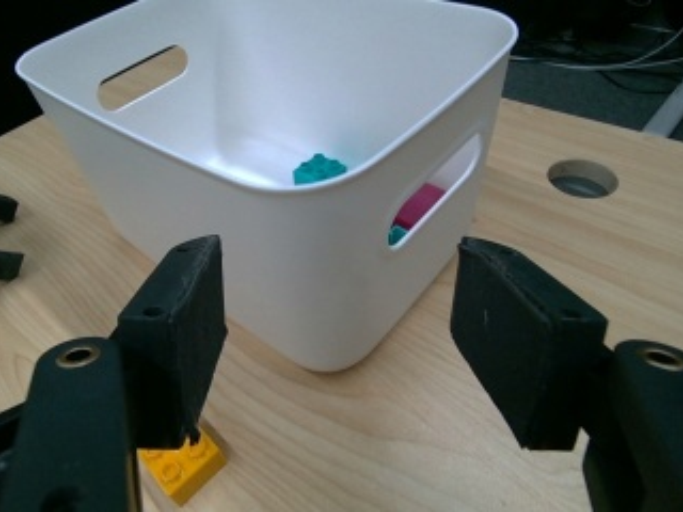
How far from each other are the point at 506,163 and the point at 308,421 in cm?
27.1

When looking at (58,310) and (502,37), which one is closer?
(502,37)

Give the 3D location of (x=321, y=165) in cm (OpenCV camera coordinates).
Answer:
(-1.7, -7.3, 37.6)

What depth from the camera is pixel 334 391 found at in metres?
0.267

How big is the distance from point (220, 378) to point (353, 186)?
0.168 meters

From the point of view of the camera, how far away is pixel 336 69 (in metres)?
0.340

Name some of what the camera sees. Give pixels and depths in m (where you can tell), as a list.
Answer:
- teal brick [316, 167]: 0.374 m
- pink brick [421, 201]

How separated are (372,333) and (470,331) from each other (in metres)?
0.160

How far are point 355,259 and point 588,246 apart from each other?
0.210 metres

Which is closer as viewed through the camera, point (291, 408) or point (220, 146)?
point (291, 408)

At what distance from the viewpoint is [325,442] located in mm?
247

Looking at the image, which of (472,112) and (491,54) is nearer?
(472,112)

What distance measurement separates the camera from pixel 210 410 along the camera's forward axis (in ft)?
0.864

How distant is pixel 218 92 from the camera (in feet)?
1.313

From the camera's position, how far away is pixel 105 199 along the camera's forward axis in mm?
308

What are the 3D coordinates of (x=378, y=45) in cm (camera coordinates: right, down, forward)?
(2.4, -13.8, 30.7)

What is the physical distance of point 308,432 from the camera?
0.252 metres

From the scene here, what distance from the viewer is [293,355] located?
258mm
